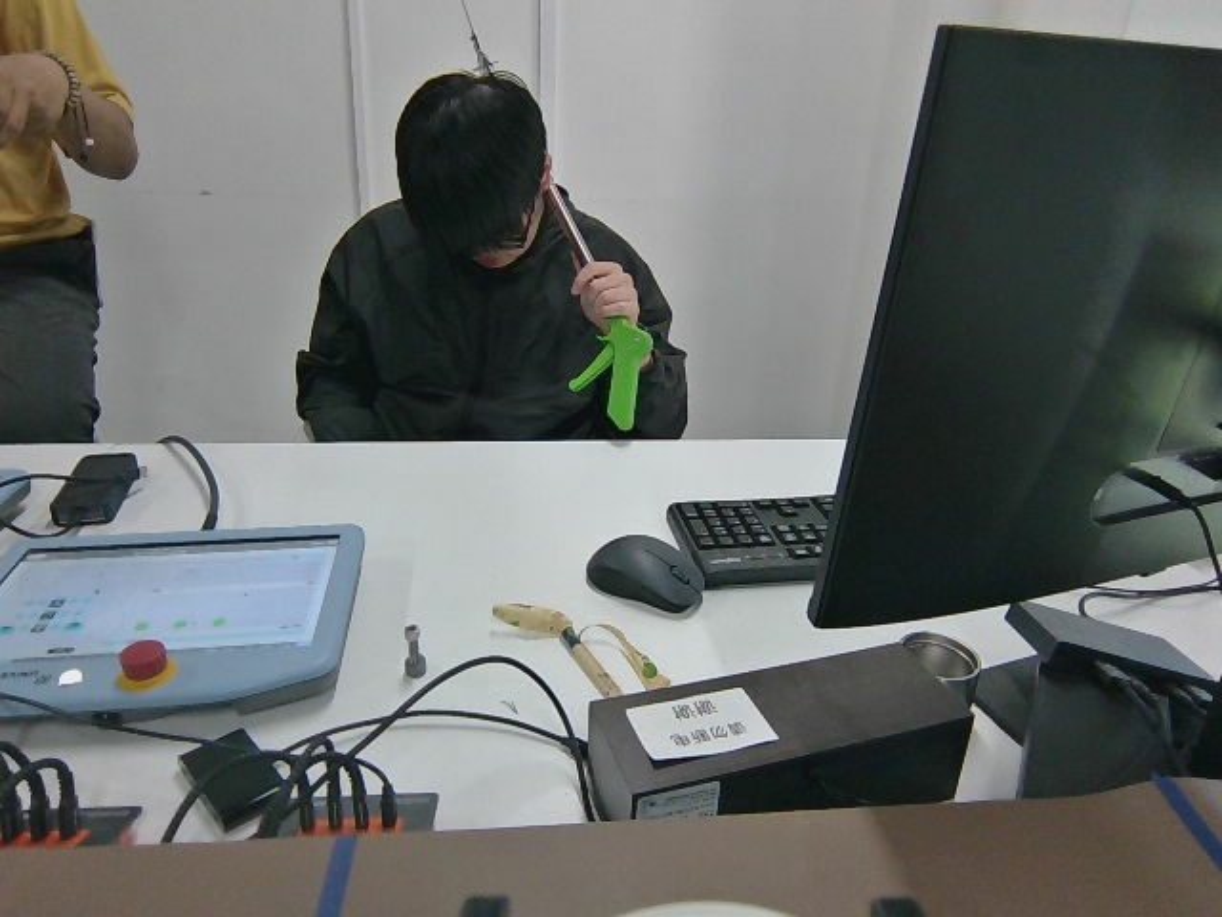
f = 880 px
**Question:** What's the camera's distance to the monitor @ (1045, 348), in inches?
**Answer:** ~17.9 in.

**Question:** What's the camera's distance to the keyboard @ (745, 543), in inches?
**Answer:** ~32.6 in.

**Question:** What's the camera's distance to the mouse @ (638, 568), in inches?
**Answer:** ~30.1 in.

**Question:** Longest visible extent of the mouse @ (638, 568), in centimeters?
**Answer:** ~10.1 cm.

